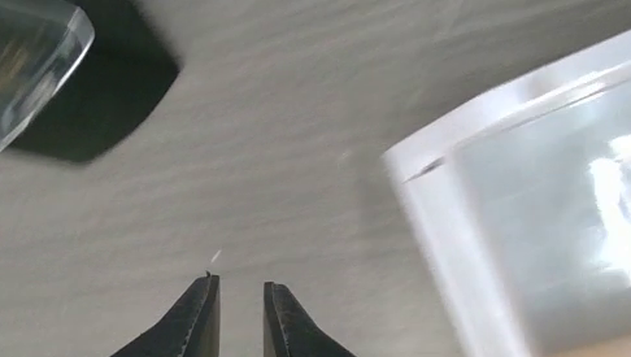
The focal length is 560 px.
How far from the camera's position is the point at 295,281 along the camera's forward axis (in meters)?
0.29

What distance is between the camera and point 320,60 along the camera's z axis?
0.924 feet

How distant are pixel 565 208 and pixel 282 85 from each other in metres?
0.14

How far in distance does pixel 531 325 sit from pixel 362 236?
8.4 cm

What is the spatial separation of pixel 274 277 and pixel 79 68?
0.457ft

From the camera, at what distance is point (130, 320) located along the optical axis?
315 millimetres

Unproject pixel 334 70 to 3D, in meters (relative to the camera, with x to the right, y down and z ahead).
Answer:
(0.008, -0.052, 0.280)

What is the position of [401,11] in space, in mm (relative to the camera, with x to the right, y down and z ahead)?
(38, -76, 271)

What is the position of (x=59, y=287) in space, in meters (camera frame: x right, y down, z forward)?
(-0.160, 0.067, 0.329)

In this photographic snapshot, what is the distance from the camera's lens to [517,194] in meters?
0.26

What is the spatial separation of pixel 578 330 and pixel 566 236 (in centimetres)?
4.1

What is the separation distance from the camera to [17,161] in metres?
0.33

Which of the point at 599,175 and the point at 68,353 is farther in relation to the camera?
the point at 68,353

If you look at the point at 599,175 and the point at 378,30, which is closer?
the point at 599,175

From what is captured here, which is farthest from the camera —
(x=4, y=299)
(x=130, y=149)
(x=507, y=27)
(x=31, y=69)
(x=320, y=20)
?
(x=4, y=299)

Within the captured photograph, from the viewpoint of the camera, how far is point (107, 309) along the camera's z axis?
1.048 feet

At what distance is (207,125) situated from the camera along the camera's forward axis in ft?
0.98

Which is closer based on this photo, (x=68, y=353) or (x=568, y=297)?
(x=568, y=297)

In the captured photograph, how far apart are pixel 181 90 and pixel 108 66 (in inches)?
1.95

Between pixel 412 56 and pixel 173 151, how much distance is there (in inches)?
5.24

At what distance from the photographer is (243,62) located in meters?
0.29

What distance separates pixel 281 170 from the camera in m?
0.29

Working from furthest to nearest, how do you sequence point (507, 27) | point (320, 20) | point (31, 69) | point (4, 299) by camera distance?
point (4, 299), point (320, 20), point (507, 27), point (31, 69)
